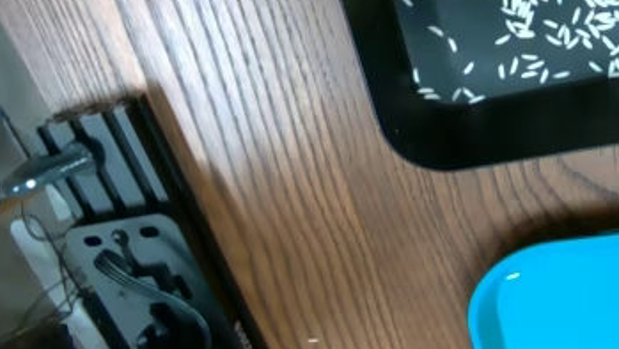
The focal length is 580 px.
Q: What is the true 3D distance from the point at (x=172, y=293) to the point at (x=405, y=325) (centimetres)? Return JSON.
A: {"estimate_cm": 12.6}
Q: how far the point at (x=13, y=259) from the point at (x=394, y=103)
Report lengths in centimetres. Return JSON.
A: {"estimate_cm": 176.5}
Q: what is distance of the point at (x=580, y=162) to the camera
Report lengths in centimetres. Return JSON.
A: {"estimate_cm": 24.3}
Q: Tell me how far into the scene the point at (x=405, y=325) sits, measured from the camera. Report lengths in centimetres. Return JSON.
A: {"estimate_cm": 31.7}
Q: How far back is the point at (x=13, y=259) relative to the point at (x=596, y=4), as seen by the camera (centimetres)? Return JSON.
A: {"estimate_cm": 152.4}
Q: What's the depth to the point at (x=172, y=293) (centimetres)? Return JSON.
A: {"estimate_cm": 31.4}
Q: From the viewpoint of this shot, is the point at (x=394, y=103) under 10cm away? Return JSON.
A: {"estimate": false}
